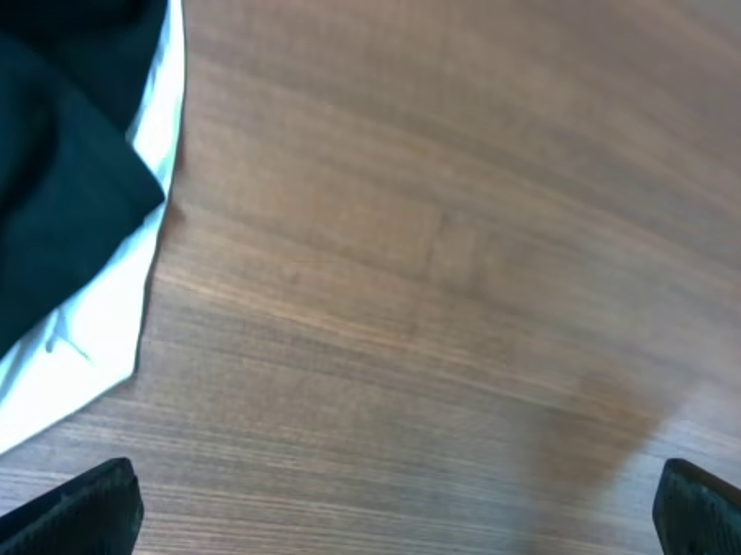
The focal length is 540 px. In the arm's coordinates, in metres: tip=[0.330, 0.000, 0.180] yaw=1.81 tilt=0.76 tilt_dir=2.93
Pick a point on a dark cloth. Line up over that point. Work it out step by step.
Dark cloth: pixel (18, 189)
Going straight down, the gripper lands at: (253, 437)
Error right in the picture: about -0.107 m
Error up in the picture: about 0.102 m
Picture right, in the arm's axes = (cos(yaw), sin(yaw)) = (cos(1.81), sin(1.81)) = (-0.237, 0.972)
Picture up, in the arm's axes = (-sin(yaw), cos(yaw)) = (-0.972, -0.237)
Move = error right * picture right + error up * picture up = -0.107 * (-0.237, 0.972) + 0.102 * (-0.972, -0.237) = (-0.074, -0.128) m
Target = tip + move = (0.330, 0.000) + (-0.074, -0.128) = (0.256, -0.128) m
Distance to move = sqrt((-0.074)^2 + (-0.128)^2) = 0.148 m
Lined up before the move (within 0.02 m)? 0.148 >= 0.02, so no
